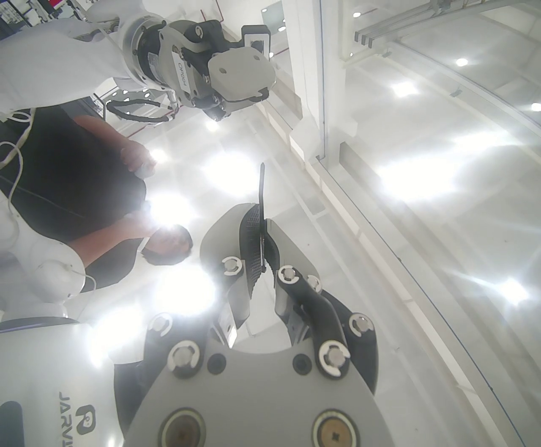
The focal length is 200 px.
Q: How far off is the surface at (471, 72) from whoever took this picture, in feet?
A: 10.0 ft
Q: depth from camera for the surface at (388, 241)
I need it in feet.
A: 14.2 ft
Q: Distance of the surface at (394, 297) from the lens, in feet?
A: 14.0 ft
Q: Depth of the surface at (392, 389) from the viewer, in feet?
A: 11.0 ft
Q: Estimate the true distance between the surface at (471, 72) and the surface at (394, 297). I need it in feet.
A: 14.6 ft
Q: Give an estimate of the distance between the surface at (397, 365) and the surface at (392, 389). I need it in feet.
A: 1.3 ft
Q: Estimate the true distance between the surface at (440, 183) and the surface at (388, 241). I need it in feet.
A: 4.8 ft
